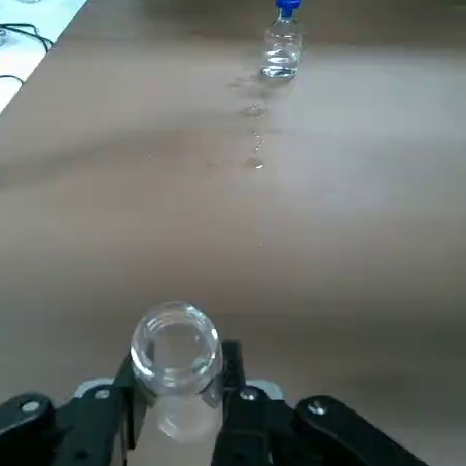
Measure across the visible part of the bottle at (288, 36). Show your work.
Physical size ≈ 5.8 cm
Edge pixels: (266, 34), (303, 38)
Size in pixels = √((303 - 266)² + (38 - 34)²) = 37 px
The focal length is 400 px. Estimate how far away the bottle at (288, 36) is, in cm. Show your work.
Distance from the camera = focal length × physical size / size in pixels = 400 × 5.8 / 37 = 62.7 cm
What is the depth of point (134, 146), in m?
0.496
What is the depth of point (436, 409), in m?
0.274
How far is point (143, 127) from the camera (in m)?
0.529
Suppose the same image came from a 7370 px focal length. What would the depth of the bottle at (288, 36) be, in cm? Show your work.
Distance from the camera = focal length × physical size / size in pixels = 7370 × 5.8 / 37 = 1155.3 cm
